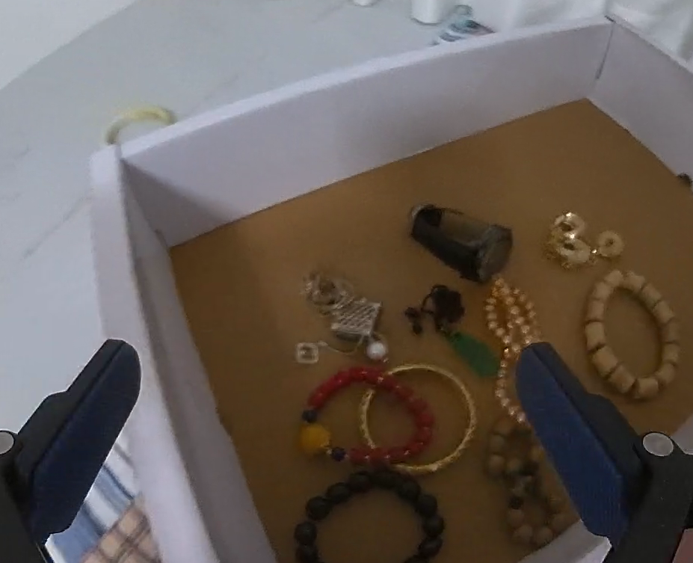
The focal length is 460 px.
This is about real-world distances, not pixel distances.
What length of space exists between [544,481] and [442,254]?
15.4 centimetres

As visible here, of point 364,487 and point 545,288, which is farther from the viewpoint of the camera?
point 545,288

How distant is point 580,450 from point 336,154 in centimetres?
28.3

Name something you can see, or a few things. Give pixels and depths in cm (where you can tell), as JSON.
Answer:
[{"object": "red bead bracelet", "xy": [409, 428]}, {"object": "pale green bangle", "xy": [137, 116]}, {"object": "green pendant", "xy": [475, 357], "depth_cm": 26.7}, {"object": "black bead bracelet", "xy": [367, 520]}, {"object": "orange bead strand", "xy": [512, 318]}, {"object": "dark watch", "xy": [463, 235], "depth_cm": 28.4}]

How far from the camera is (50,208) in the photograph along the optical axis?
1.158 feet

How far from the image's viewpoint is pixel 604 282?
0.281m

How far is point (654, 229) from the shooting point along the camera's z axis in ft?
1.030

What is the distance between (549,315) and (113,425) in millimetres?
266

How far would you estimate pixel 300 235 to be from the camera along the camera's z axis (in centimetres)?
32.2

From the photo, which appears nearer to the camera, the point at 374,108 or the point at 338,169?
the point at 374,108

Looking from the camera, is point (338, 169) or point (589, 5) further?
point (589, 5)

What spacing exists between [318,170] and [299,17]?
346 mm

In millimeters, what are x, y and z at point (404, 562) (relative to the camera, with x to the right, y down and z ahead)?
(31, 148, 205)

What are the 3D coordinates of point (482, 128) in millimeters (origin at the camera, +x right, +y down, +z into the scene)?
(122, -132, 377)

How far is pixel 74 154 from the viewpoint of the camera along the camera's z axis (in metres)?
0.396

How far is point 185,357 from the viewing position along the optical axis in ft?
0.768

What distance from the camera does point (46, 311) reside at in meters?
0.294

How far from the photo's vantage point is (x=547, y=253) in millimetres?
308
